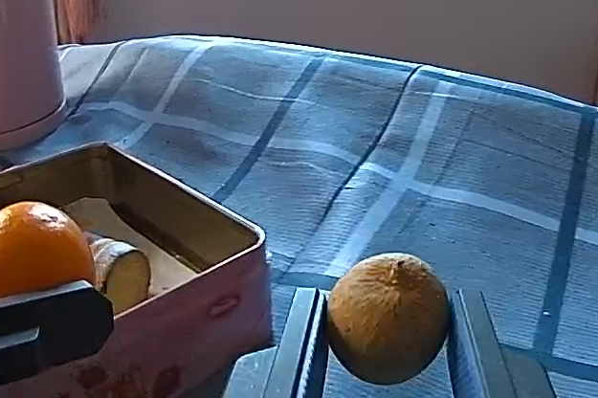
would the brown fruit seen at <387, 308> be more than 2 inches across
Return JSON.
Answer:
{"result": false}
